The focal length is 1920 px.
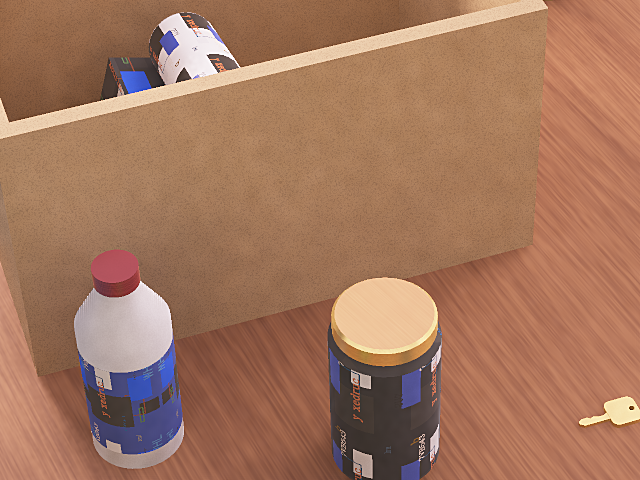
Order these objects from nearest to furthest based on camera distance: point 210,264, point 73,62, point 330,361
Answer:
point 330,361 → point 210,264 → point 73,62

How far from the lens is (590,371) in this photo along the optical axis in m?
1.349

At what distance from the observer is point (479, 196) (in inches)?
54.71

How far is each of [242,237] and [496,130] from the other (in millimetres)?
194

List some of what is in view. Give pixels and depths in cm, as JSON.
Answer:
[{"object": "key", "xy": [616, 414], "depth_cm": 131.5}, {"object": "jar", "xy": [385, 380], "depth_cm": 119.8}]

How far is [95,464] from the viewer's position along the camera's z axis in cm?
130.1

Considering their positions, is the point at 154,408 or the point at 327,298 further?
the point at 327,298

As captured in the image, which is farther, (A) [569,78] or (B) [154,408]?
(A) [569,78]

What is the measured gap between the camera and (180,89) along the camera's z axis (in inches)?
48.82

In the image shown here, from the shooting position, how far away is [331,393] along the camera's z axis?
49.00 inches

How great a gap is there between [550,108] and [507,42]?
266 millimetres

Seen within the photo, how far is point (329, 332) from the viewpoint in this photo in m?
1.223

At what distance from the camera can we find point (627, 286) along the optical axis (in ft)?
4.621

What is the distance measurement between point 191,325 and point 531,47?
31.2 centimetres

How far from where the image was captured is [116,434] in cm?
127.5

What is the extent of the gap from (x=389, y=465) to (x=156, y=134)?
26.3 centimetres

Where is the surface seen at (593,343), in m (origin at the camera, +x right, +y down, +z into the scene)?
(0.194, 0.074, 1.368)

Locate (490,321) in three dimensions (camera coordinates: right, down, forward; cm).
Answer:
(12.3, 5.9, 138.7)
